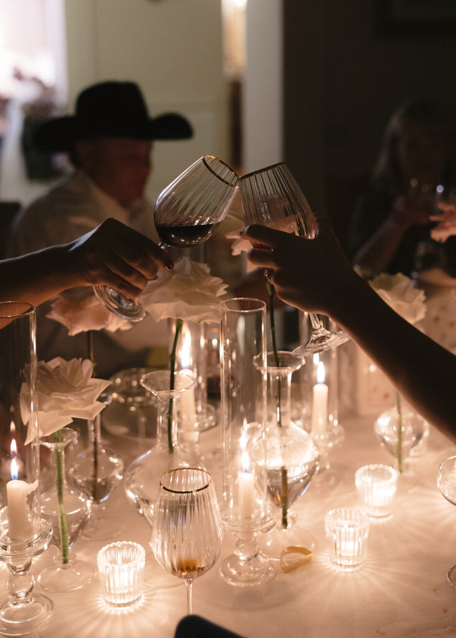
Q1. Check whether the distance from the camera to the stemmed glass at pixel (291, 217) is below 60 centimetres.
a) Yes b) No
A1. b) No

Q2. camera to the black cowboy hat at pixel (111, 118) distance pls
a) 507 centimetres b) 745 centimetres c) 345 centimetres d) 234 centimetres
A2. d) 234 centimetres

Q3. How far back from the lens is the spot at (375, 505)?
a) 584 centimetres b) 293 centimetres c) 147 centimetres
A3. c) 147 centimetres

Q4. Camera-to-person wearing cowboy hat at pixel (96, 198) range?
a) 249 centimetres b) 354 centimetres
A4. a) 249 centimetres

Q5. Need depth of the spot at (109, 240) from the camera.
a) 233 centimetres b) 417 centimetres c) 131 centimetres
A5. c) 131 centimetres

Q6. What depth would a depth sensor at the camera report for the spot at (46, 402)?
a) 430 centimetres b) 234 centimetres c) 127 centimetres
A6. c) 127 centimetres

